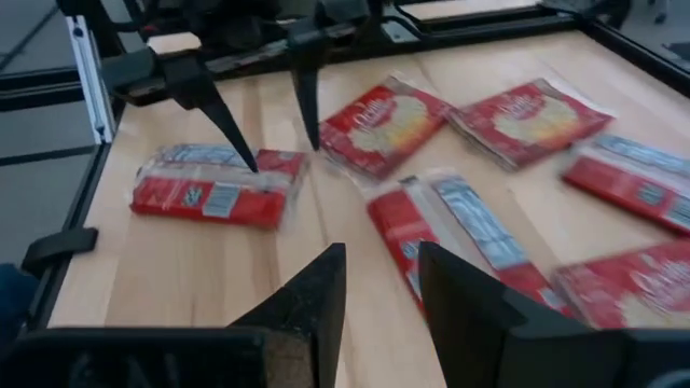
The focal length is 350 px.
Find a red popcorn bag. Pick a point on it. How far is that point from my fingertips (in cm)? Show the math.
Where the fingertips would meet: pixel (379, 255), depth ≈ 10.9 cm
Red popcorn bag: pixel (197, 182), depth ≈ 34.5 cm
Ahead = object depth − fingertip depth = 34.5 − 10.9 = 23.6 cm
Right of the fingertips ≈ -15.7 cm
Down from the fingertips ≈ -3.2 cm
Distance = √(ahead² + right² + down²) = √(23.6² + (-15.7)² + (-3.2)²) = 28.5 cm
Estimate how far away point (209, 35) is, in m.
0.233
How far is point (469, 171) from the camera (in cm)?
36.3
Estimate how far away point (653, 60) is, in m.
0.471
